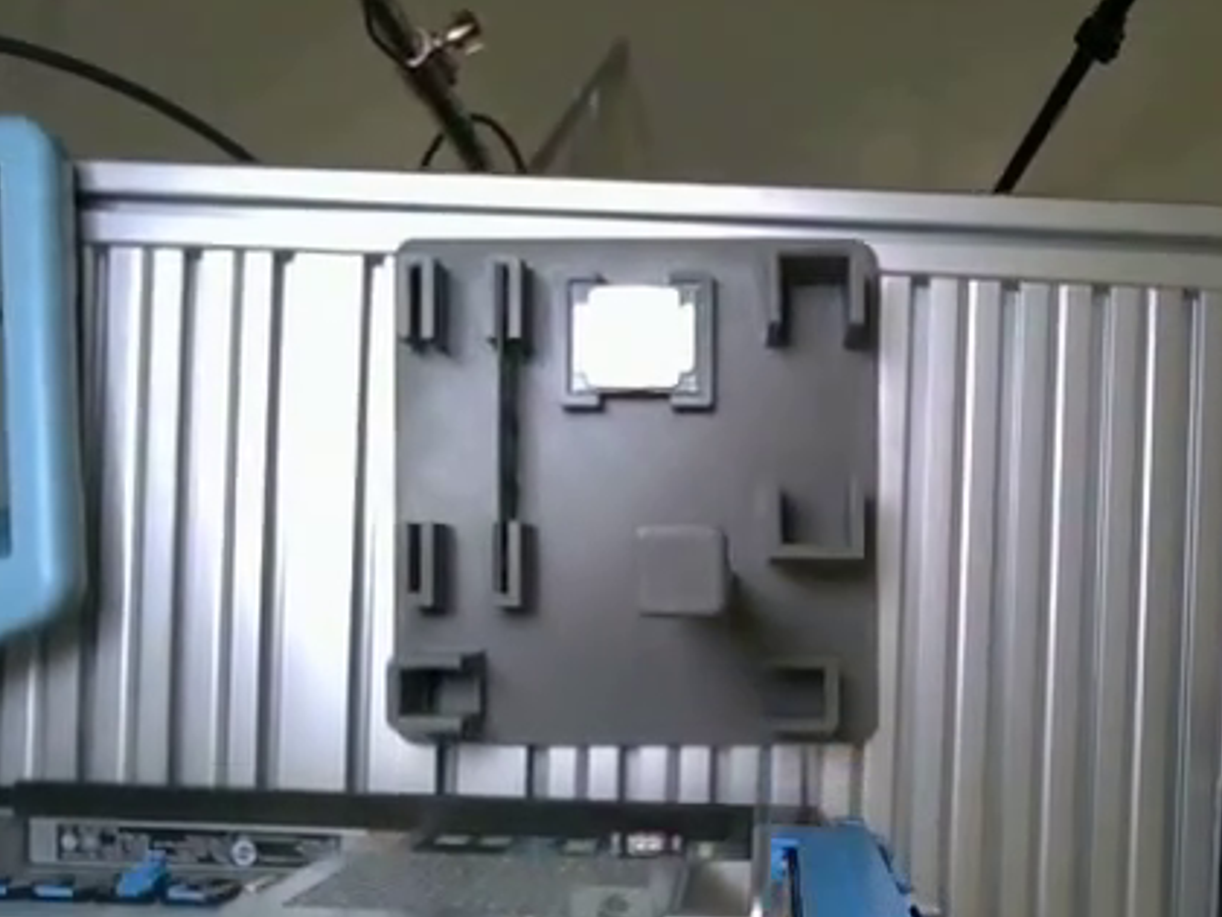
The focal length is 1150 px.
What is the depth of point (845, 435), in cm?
49.3
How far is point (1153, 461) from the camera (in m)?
0.50
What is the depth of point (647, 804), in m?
0.48
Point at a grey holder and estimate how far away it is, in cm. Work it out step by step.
Pixel: (638, 484)
Endpoints: (634, 243), (634, 743)
Size in the image = 743 - 243 = 500 px
Physical size ≈ 21.5 cm
Distance from the camera = focal length * physical size / size in the image = 1150 * 21.5 / 500 = 49.5 cm
